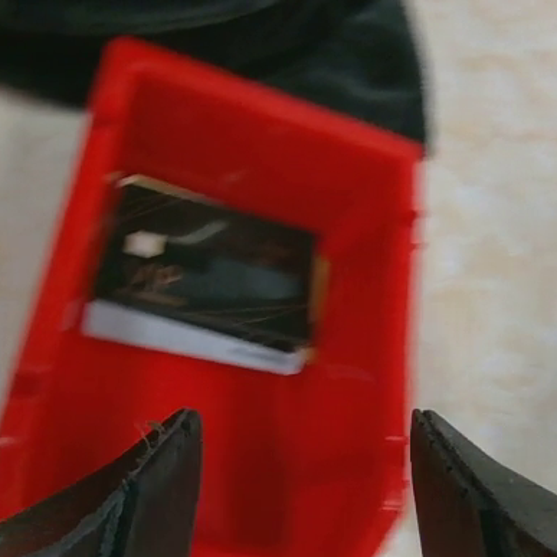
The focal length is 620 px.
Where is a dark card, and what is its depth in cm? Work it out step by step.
Location: (203, 281)
Edges: (101, 252), (314, 309)
Size in the image = sqrt((314 - 101)^2 + (309 - 252)^2) = 220 px
Real size ≈ 8.8 cm
Distance from the camera = focal length * real size / size in the image = 620 * 8.8 / 220 = 24.8 cm
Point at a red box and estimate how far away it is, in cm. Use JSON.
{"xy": [246, 475], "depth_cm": 25.5}
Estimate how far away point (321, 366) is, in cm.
25.2
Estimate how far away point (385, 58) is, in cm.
33.7
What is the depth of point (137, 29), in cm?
22.9
